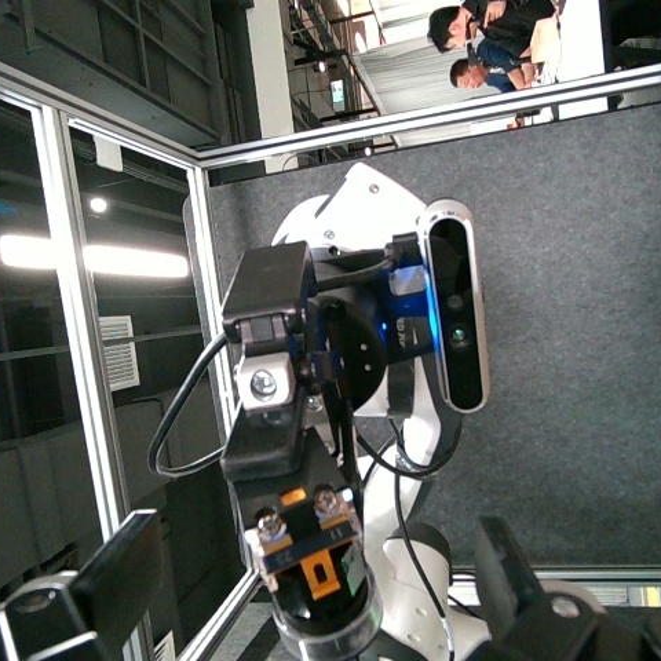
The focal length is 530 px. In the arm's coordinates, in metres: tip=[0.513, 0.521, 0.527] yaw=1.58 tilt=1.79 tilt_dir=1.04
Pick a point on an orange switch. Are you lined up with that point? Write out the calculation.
Orange switch: at (310, 547)
Going straight down, the gripper lands: right of the image
Offset right in the image ≈ -0.015 m
Offset up in the image ≈ 0.006 m
Image right, in the arm's axes = (cos(yaw), sin(yaw)) = (cos(1.58), sin(1.58)) = (-0.009, 1.000)
Image up, in the arm's axes = (-sin(yaw), cos(yaw)) = (-1.000, -0.009)
Move = offset right · image right + offset up · image up = -0.015 · (-0.009, 1.000) + 0.006 · (-1.000, -0.009) = (-0.006, -0.015) m
Goal = tip + move = (0.513, 0.521) + (-0.006, -0.015) = (0.507, 0.506) m
Length of the move = √((-0.006)² + (-0.015)²) = 0.016 m
Lined up (within 0.02 m)? 0.016 < 0.02, so yes
